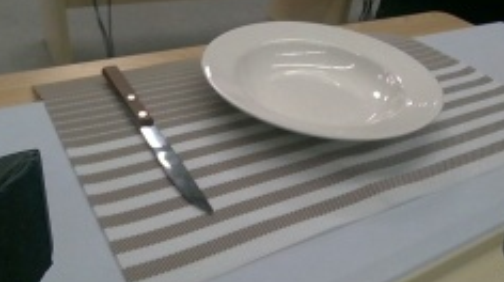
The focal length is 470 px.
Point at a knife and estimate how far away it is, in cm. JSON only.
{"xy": [167, 157], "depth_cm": 34.8}
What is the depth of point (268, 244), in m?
0.29
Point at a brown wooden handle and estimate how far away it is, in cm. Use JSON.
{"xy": [114, 75], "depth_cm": 43.0}
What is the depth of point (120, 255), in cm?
27.4
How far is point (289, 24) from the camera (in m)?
0.49
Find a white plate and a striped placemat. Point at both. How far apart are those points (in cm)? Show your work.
White plate: pixel (317, 77), depth ~ 46.0 cm
Striped placemat: pixel (289, 184), depth ~ 33.9 cm
Gap in the image plane ~ 10.8 cm
Depth gap = 46.0 - 33.9 = 12.1 cm
Distance = sqrt(gap in the image plane**2 + depth gap**2) = sqrt(10.8**2 + 12.1**2) = 16.2 cm
